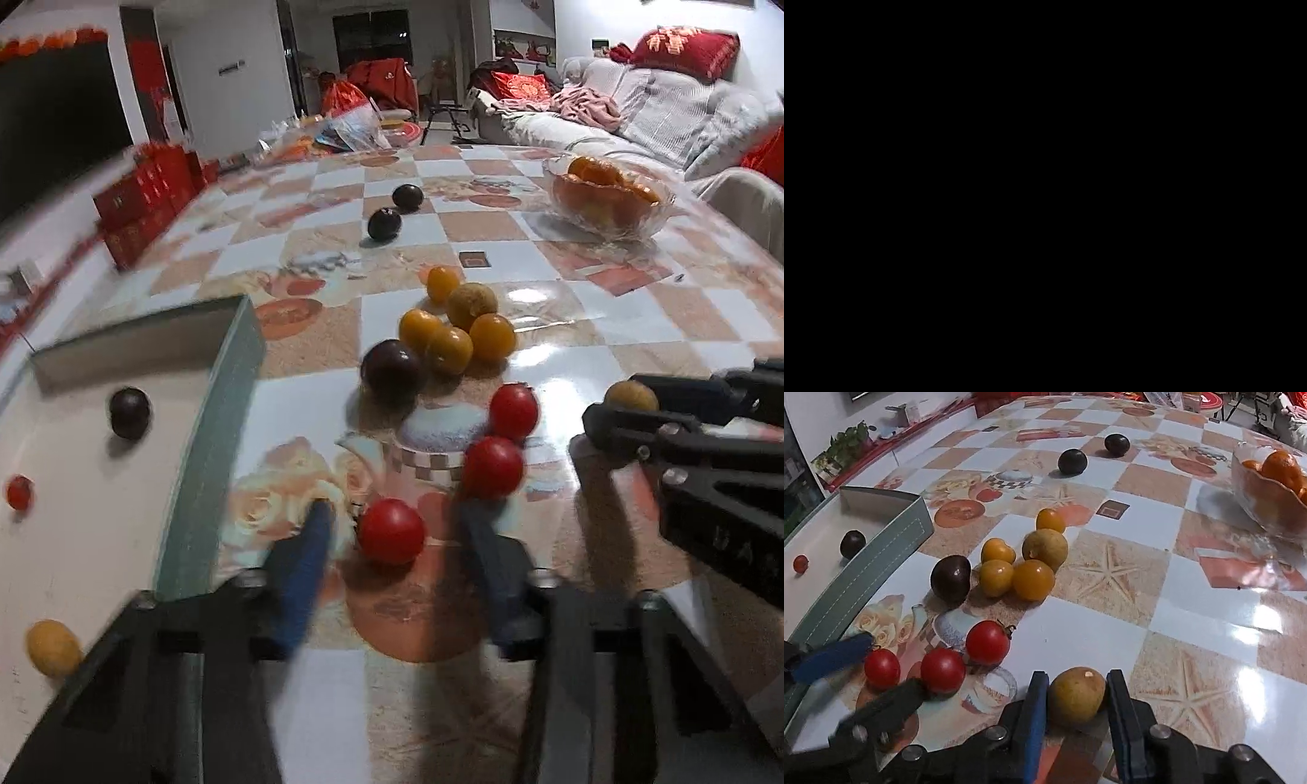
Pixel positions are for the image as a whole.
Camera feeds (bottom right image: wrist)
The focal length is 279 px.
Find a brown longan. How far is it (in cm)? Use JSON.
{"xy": [1076, 696], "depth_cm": 10.4}
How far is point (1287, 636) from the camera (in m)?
0.136
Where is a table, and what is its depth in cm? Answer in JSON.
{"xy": [1240, 618], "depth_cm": 14.5}
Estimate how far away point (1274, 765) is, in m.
0.095
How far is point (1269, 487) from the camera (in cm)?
15.3
